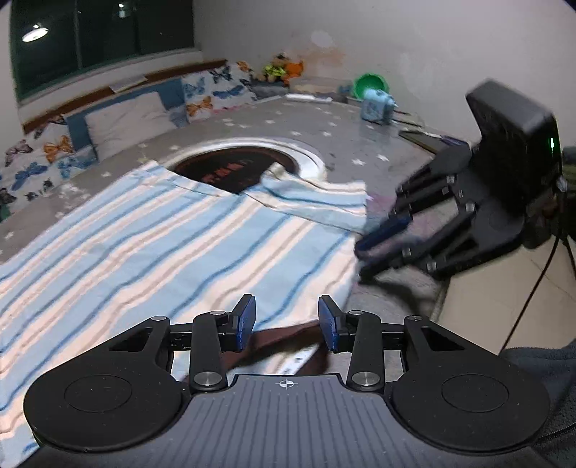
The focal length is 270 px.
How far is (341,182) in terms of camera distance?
13.98 inches

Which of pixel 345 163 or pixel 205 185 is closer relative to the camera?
pixel 205 185

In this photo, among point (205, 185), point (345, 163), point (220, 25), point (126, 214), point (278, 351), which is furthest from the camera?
point (220, 25)

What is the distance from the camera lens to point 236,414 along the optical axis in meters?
0.045

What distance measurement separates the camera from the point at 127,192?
0.341 m

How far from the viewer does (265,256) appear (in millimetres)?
238

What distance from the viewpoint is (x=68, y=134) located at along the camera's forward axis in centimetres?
117.0

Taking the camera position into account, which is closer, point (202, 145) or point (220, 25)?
point (202, 145)

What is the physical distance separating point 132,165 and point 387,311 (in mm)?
482

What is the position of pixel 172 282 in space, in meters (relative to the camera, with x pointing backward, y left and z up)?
(-0.211, 0.097, -0.039)

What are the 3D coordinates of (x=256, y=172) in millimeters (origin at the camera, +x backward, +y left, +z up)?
(-393, 46, 95)

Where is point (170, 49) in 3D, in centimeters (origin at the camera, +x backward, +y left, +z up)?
(-213.8, 124.1, 197.4)

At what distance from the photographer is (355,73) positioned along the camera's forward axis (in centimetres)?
164.8

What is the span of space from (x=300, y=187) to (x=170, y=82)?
195.1 cm

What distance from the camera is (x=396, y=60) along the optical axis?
1.418m

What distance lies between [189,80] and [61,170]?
1.160 meters

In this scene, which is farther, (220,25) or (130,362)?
(220,25)

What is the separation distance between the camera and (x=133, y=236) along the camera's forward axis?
0.855ft

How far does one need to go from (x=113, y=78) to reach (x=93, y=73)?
22.0 cm

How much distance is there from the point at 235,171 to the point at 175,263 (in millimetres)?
209

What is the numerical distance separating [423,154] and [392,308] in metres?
0.385

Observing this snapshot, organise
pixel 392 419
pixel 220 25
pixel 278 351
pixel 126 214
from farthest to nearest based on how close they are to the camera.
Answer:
pixel 220 25, pixel 126 214, pixel 278 351, pixel 392 419

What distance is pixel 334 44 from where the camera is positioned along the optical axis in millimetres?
1592
